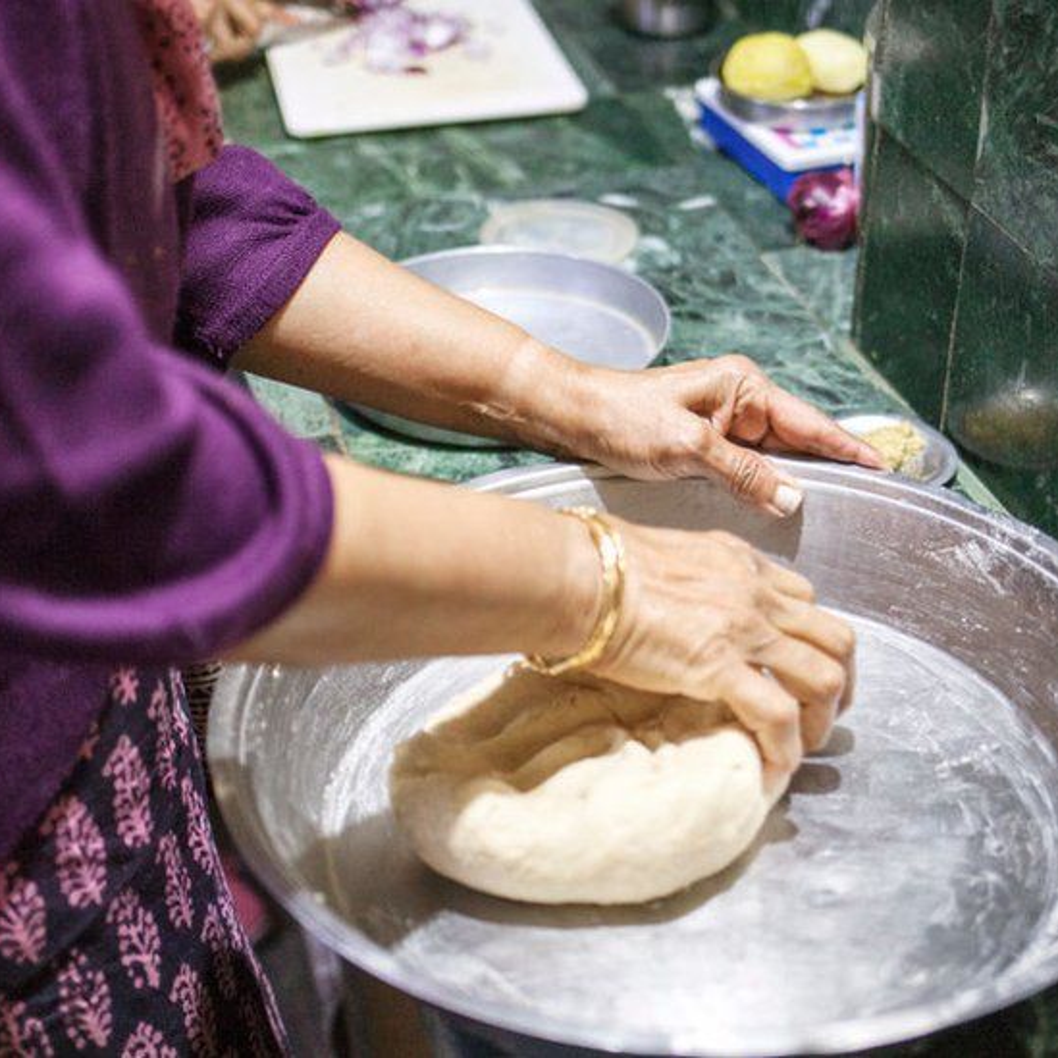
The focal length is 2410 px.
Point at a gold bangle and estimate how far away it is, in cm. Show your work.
Position in the image: (606, 598)
Edge pixels: (571, 671), (609, 523)
Apparent size = sqrt((609 - 571)**2 + (671 - 523)**2) = 153 px
True size ~ 6.4 cm
Depth = focal length * true size / apparent size = 2410 * 6.4 / 153 = 100.8 cm
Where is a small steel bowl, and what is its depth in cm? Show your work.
Position in the image: (787, 110)
Edge pixels: (717, 97), (852, 116)
Apparent size = sqrt((852 - 717)**2 + (116 - 97)**2) = 136 px
True size ~ 9.9 cm
Depth = focal length * true size / apparent size = 2410 * 9.9 / 136 = 175.4 cm
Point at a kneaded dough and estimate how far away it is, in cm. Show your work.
Position in the image: (579, 791)
Edge pixels: (390, 787), (779, 794)
Apparent size = sqrt((779 - 390)**2 + (794 - 787)**2) = 389 px
True size ~ 16.8 cm
Depth = focal length * true size / apparent size = 2410 * 16.8 / 389 = 104.1 cm
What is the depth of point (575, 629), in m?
0.99
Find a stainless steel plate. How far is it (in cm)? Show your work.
Position in the image: (546, 313)
Edge pixels: (345, 405), (661, 297)
Apparent size = sqrt((661 - 345)**2 + (405 - 297)**2) = 334 px
True size ~ 21.0 cm
Depth = focal length * true size / apparent size = 2410 * 21.0 / 334 = 151.5 cm
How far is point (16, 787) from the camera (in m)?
0.98
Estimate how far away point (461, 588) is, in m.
0.93
